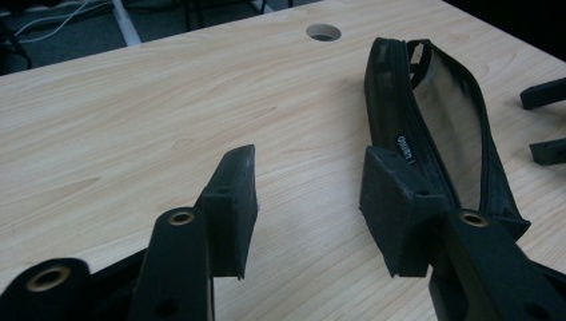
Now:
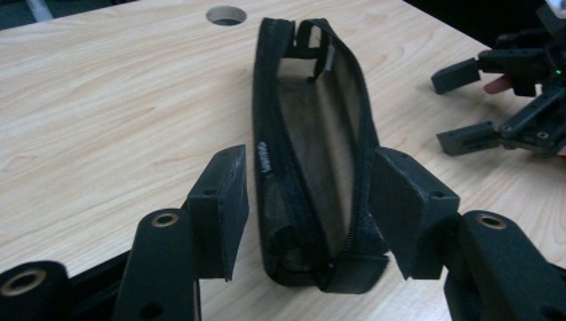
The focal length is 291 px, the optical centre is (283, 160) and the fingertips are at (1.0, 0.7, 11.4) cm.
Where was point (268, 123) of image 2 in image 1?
[404, 120]
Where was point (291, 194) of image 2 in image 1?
[434, 175]
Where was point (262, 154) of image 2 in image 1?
[403, 145]
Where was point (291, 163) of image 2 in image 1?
[432, 152]
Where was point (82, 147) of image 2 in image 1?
[225, 135]
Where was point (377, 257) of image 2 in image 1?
[516, 220]
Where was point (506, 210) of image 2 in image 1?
out of view
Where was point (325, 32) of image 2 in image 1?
[427, 50]
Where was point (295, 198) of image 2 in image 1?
[437, 179]
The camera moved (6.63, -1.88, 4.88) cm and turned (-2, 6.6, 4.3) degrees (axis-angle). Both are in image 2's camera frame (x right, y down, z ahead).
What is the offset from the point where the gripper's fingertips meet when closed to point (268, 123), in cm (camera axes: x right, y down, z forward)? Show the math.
Match in image 1: (404, 120)
Lens distortion: small
Without the rotation = (404, 120) rotated by (2, -6.6, -4.3) degrees = (363, 104)
Shift in x = 363 - 268 = 95 px
Pixels from centre = 363 - 283 = 80 px
Depth = (focal length · move right - pixels from centre · move ahead) / shift = (291 · 6.63 - 80 · 4.88) / 95 = (1929.33 - 390.4) / 95 = 1538.93 / 95 = 16.2 cm
Right of the camera = (x - centre x) · depth / focal length = (268 - 283) · 16.2 / 291 = -0.8 cm
Down from the camera = (y - centre y) · depth / focal length = (123 - 160) · 16.2 / 291 = -2.1 cm
From the fingertips = (right, down, depth) - fingertips = (-0.8, -2.1, 16.2) - (1.0, 0.7, 11.4) = (-1.8, -2.8, 4.8) cm
Is that point where the fingertips would close? no
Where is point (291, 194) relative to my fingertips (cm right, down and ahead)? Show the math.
Match in image 1: (434, 175)
Lens distortion: small
Without the rotation = (434, 175) rotated by (2, -6.6, -4.3) degrees = (394, 155)
Shift in x = 394 - 291 = 103 px
Pixels from centre = 394 - 283 = 111 px
Depth = (focal length · move right - pixels from centre · move ahead) / shift = (291 · 6.63 - 111 · 4.88) / 103 = (1929.33 - 541.68) / 103 = 1387.65 / 103 = 13.5 cm
Right of the camera = (x - centre x) · depth / focal length = (291 - 283) · 13.5 / 291 = 0.4 cm
Down from the camera = (y - centre y) · depth / focal length = (194 - 160) · 13.5 / 291 = 1.6 cm
From the fingertips = (right, down, depth) - fingertips = (0.4, 1.6, 13.5) - (1.0, 0.7, 11.4) = (-0.6, 0.9, 2.1) cm
Is that point where the fingertips would close? no
